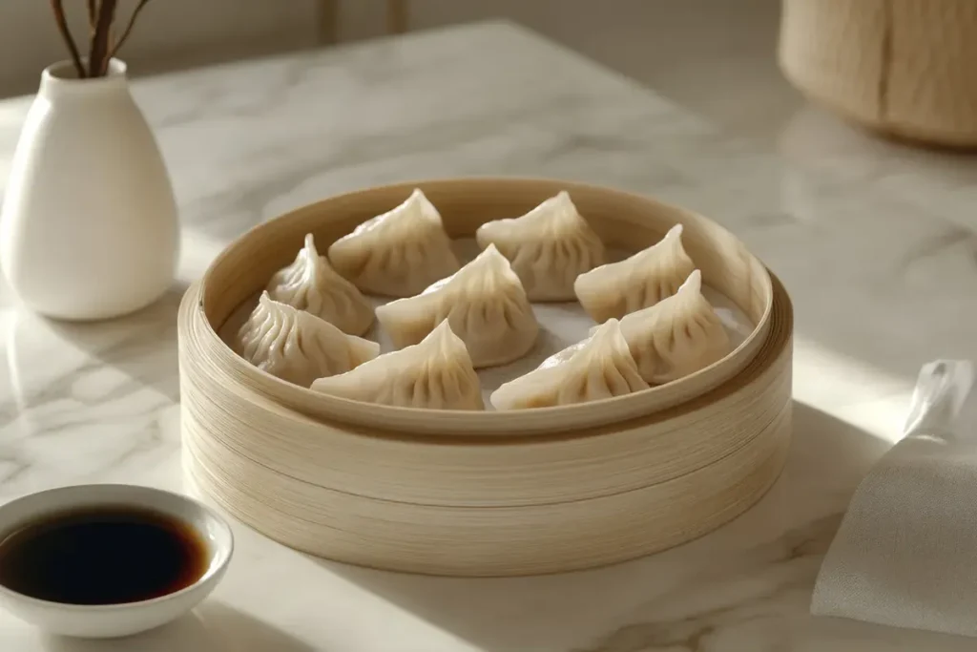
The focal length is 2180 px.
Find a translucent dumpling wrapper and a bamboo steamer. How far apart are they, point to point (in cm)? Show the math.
Translucent dumpling wrapper: pixel (413, 376), depth ≈ 92.3 cm
Bamboo steamer: pixel (487, 452), depth ≈ 84.8 cm
Difference across the image ≈ 4.2 cm
Depth difference = 92.3 - 84.8 = 7.5 cm
Straight-line distance = √(difference across the image² + depth difference²) = √(4.2² + 7.5²) = 8.6 cm
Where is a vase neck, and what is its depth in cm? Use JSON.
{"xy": [82, 87], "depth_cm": 104.0}
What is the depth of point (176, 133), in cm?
135.5
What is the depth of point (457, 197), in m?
1.109
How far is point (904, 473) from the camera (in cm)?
89.9
